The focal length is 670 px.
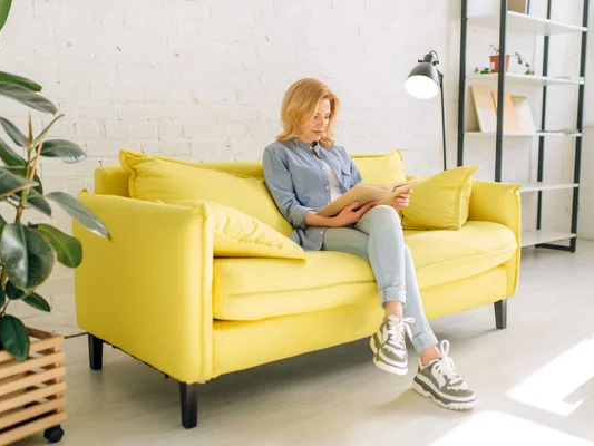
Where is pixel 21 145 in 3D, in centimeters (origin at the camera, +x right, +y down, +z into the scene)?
(-69, -20, 168)

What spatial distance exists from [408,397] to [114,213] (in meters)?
1.08

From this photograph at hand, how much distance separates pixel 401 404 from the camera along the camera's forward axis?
6.73 ft

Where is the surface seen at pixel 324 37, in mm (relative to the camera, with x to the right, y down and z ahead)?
(144, -957, 3432)

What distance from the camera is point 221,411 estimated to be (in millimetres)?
1993

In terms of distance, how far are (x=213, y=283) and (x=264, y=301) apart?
0.16m

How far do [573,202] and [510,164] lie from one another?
516mm

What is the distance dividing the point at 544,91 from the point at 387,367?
3.47 meters

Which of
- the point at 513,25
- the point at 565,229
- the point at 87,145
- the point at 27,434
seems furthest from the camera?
the point at 565,229

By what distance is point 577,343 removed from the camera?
8.63ft

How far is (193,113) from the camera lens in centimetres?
297

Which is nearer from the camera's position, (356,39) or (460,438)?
(460,438)

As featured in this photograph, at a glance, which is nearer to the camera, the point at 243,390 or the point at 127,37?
the point at 243,390

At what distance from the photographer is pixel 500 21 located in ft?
12.9

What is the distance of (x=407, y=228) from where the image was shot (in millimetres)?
2881

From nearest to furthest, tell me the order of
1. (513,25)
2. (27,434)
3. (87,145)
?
(27,434) < (87,145) < (513,25)

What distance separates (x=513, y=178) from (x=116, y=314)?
345 centimetres

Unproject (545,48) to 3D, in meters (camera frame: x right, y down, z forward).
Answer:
(1.76, -1.23, 4.71)

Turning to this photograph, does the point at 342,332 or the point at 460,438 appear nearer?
the point at 460,438

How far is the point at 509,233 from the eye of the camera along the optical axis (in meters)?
2.74

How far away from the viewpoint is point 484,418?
6.38 feet

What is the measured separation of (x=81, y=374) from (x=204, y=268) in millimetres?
824

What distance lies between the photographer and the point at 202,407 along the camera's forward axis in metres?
2.03
